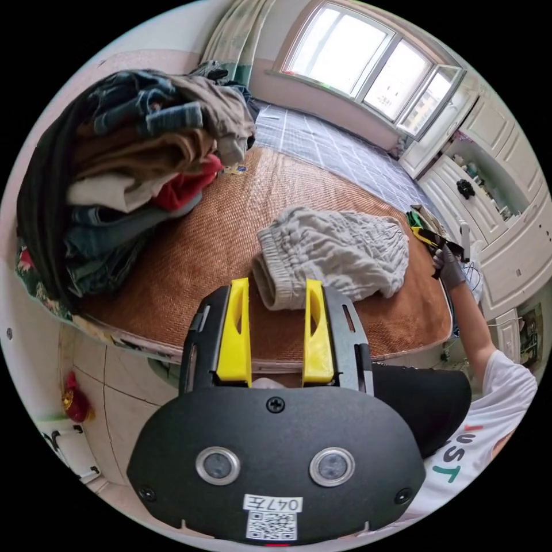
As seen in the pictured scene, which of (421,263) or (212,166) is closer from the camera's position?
(212,166)

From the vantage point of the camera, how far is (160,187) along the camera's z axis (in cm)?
34.6

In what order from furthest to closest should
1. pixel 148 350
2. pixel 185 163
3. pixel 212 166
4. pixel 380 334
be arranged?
1. pixel 380 334
2. pixel 212 166
3. pixel 148 350
4. pixel 185 163

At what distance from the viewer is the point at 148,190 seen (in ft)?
1.016

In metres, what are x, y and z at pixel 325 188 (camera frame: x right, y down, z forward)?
(0.391, -0.767, 1.203)

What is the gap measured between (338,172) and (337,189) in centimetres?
46.0

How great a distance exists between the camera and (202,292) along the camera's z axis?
21.45 inches

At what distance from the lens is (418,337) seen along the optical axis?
2.838 feet

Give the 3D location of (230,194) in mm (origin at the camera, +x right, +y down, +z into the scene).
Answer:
(-266, -472, 799)

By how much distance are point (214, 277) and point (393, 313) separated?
1.004 meters

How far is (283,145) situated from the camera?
137.7 centimetres

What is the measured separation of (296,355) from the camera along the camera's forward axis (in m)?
0.580

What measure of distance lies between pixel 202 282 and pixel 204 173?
447mm

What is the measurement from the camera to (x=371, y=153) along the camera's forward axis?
2817mm

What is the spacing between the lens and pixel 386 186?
1966 millimetres

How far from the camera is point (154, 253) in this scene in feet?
1.738

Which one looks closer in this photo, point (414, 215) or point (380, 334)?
point (380, 334)

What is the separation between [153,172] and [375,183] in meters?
2.555

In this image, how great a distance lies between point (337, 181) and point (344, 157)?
1102 mm

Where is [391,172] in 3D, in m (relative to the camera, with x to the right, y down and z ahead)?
(2.513, -2.394, 2.593)

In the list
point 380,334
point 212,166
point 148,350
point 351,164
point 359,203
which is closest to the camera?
point 148,350

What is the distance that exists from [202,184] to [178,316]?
20.76 inches

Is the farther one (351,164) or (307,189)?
(351,164)
